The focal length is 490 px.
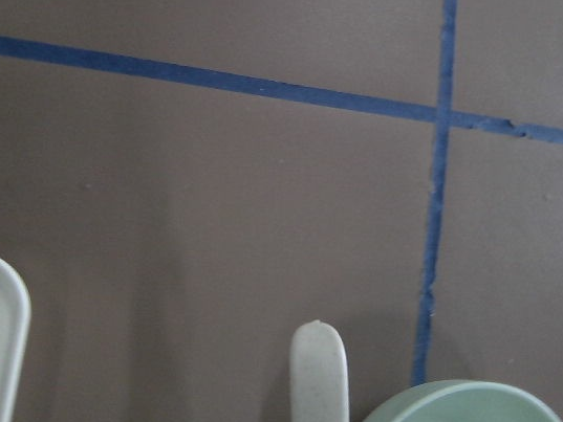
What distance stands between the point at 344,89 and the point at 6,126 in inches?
7.13

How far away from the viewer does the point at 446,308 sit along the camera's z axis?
29.3cm

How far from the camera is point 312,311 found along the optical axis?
0.274 meters

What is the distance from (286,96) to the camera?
0.278 m

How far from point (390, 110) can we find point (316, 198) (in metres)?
0.071

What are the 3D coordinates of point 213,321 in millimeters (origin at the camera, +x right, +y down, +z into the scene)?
(-36, 59, 261)

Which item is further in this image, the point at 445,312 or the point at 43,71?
the point at 445,312

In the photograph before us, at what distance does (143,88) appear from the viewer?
0.260 meters

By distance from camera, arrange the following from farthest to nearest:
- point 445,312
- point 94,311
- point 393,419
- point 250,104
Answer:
point 445,312 → point 250,104 → point 94,311 → point 393,419

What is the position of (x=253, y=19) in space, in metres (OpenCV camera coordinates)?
(-0.016, -0.108, 0.276)

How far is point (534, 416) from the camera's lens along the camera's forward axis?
25.1 centimetres

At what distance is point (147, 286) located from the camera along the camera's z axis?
25.4 centimetres

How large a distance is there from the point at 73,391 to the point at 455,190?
241mm

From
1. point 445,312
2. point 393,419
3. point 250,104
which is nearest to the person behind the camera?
point 393,419

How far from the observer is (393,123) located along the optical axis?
29.2 centimetres

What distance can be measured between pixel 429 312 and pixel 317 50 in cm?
16.8

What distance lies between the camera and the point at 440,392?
231mm

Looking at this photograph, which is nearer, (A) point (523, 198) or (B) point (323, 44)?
(B) point (323, 44)

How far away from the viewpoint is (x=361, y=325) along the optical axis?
0.280 meters

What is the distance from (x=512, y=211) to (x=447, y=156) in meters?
0.056

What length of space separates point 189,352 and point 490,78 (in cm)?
24.7

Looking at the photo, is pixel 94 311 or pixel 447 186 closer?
pixel 94 311

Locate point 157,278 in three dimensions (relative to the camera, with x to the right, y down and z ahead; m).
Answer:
(-0.065, 0.035, 0.256)
